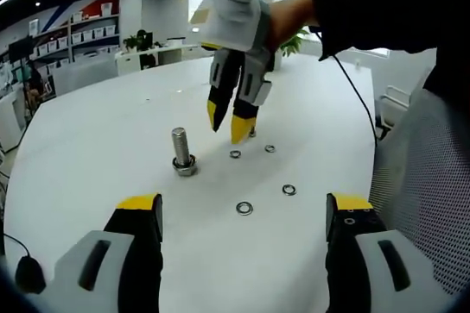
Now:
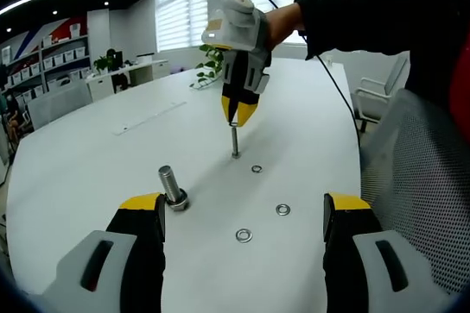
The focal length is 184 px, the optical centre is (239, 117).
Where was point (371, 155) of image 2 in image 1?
[386, 155]
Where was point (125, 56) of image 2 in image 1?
[155, 38]
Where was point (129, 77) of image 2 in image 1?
[157, 58]
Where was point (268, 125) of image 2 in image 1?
[288, 112]
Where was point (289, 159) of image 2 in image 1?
[304, 145]
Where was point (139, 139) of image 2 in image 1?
[159, 110]
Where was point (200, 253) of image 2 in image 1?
[197, 219]
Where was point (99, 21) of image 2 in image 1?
[132, 2]
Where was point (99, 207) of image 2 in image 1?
[108, 165]
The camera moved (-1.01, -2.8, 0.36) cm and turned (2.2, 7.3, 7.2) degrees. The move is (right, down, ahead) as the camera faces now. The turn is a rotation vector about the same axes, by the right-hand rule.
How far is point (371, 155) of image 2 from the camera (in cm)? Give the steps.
In image 1: (386, 155)
Lens distortion: too large to triangulate
Depth ≈ 29.1 cm
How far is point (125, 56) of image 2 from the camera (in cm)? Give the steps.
In image 1: (155, 38)
Lens distortion: too large to triangulate
Depth ≈ 410.4 cm
